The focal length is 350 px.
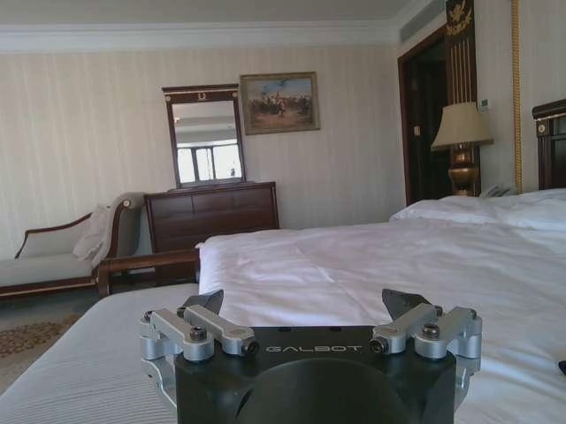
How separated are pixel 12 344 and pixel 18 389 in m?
1.766

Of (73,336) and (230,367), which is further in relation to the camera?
(73,336)

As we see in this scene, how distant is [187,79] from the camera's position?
3.463 meters

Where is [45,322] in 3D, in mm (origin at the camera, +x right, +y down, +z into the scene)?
(-1719, 764, 2481)

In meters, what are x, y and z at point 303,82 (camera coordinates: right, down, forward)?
(0.198, -1.413, 3.665)

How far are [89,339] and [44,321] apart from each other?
188.8 cm

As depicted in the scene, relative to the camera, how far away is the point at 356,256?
41.07 inches

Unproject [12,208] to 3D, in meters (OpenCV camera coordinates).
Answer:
(-2.575, -0.073, 3.269)

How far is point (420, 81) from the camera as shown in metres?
3.715

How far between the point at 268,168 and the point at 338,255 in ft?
8.868

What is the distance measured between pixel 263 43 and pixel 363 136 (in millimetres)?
1442

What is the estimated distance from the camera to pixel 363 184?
388.7 centimetres

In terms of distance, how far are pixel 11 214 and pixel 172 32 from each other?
2.328m

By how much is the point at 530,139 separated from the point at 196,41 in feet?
9.912

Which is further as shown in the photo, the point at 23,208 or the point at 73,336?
the point at 23,208

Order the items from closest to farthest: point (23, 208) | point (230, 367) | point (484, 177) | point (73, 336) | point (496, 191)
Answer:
point (230, 367), point (73, 336), point (496, 191), point (484, 177), point (23, 208)

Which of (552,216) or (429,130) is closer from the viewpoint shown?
(552,216)

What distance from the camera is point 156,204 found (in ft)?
9.989

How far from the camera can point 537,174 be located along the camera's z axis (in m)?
2.284

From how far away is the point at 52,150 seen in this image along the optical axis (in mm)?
3291

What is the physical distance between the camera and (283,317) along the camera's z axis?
0.652m

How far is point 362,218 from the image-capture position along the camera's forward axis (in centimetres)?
390.8

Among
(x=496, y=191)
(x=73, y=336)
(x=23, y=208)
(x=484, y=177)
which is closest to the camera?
(x=73, y=336)
